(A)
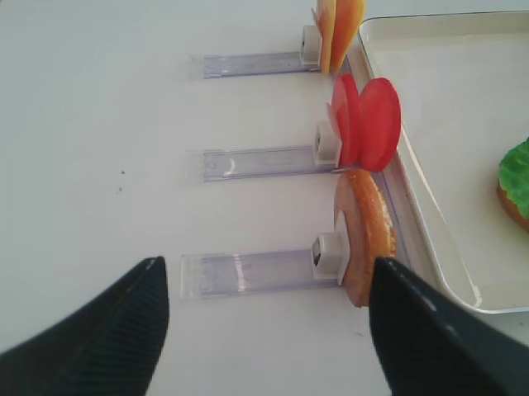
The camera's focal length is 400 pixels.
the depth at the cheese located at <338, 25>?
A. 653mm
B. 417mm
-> B.
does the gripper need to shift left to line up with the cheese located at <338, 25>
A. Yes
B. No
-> B.
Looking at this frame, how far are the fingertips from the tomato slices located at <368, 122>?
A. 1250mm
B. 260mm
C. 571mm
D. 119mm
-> B.
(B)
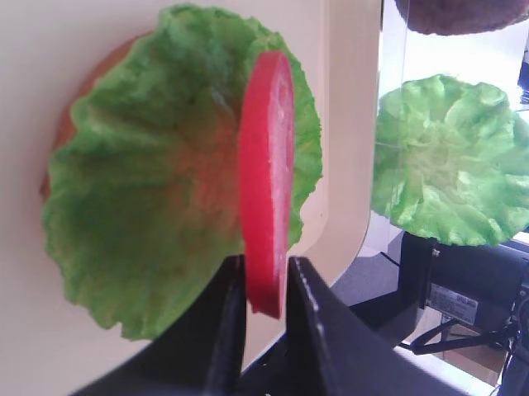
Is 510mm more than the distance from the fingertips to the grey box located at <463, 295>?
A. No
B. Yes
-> B.
